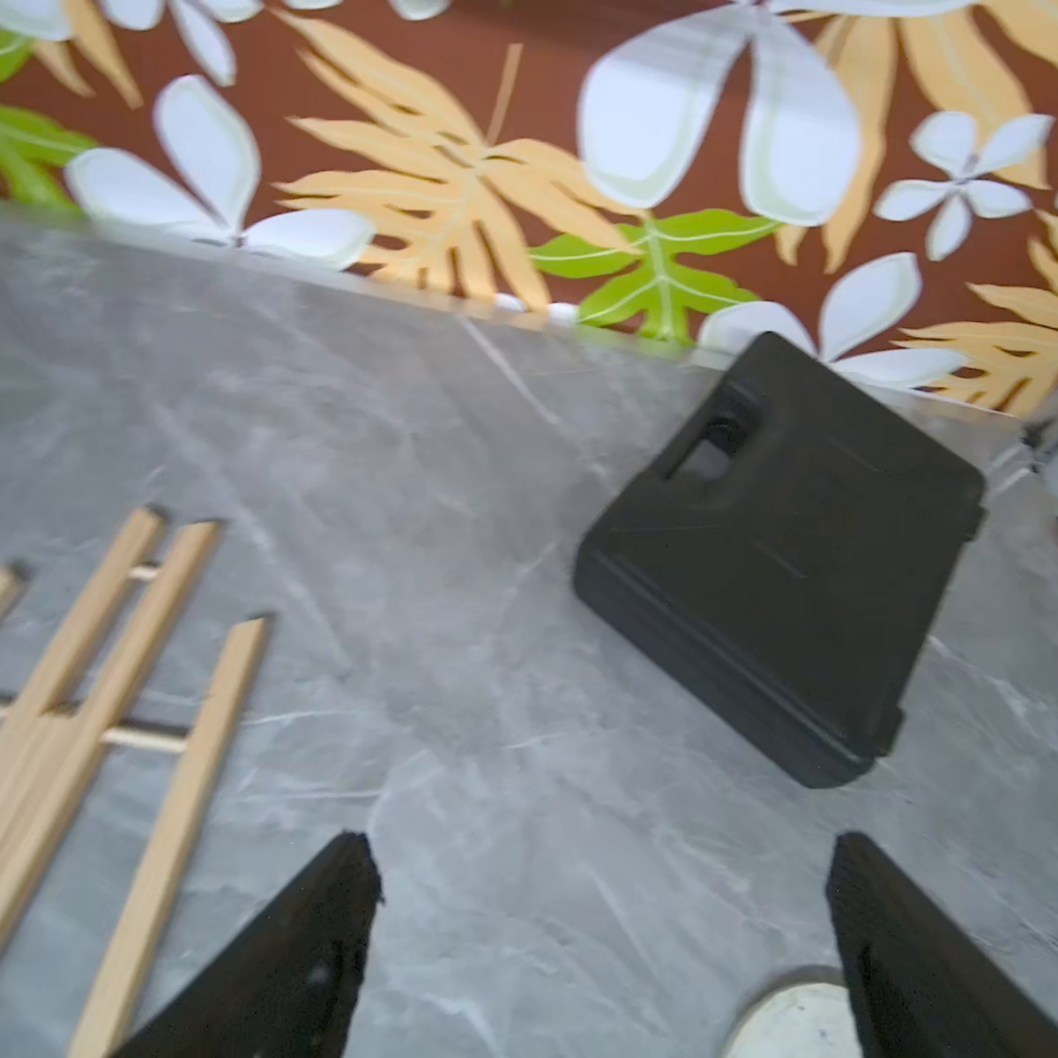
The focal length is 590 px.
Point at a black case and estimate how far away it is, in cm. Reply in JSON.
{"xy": [767, 560], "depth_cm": 33.8}
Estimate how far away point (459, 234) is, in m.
0.46
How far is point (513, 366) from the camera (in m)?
0.46
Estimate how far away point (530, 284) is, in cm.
49.5
